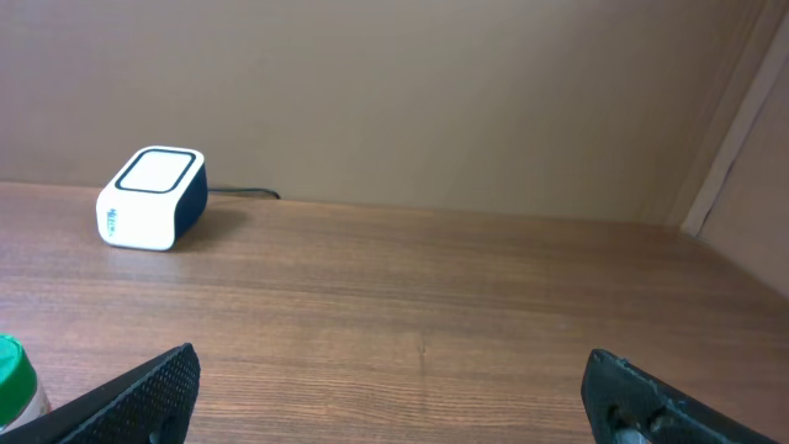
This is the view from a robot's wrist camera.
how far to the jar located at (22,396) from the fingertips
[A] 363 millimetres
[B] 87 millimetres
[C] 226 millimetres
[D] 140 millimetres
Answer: [C]
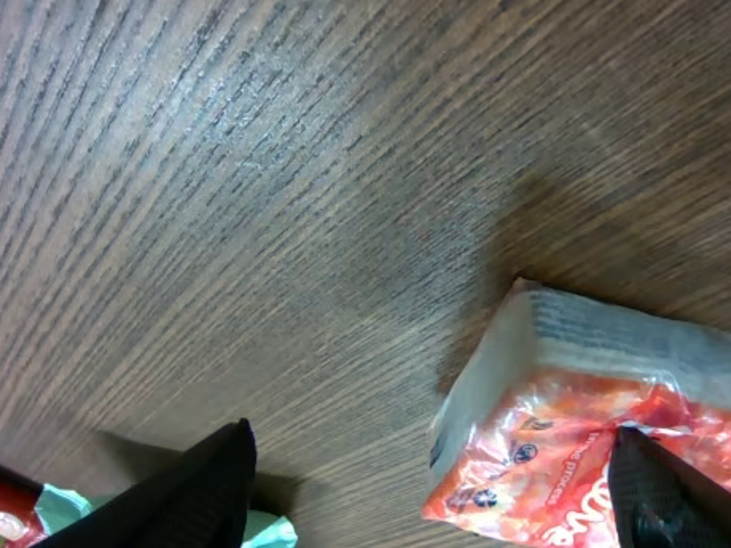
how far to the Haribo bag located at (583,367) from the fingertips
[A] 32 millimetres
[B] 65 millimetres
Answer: [A]
